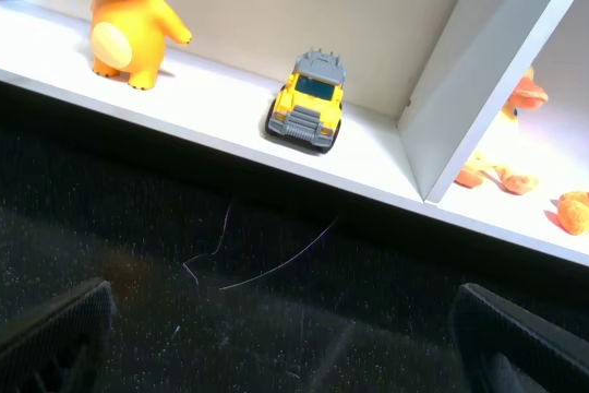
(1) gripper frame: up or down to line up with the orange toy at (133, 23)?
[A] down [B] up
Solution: B
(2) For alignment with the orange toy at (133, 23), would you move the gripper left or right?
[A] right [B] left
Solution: B
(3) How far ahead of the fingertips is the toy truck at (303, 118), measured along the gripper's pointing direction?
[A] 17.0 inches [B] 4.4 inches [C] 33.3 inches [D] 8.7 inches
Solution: D
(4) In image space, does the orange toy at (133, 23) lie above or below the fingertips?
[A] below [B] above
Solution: B
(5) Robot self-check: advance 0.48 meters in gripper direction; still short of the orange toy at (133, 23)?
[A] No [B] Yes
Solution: A
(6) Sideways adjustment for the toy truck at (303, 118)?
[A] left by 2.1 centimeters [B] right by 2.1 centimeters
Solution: B
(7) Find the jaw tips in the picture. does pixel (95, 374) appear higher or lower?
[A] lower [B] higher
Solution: A
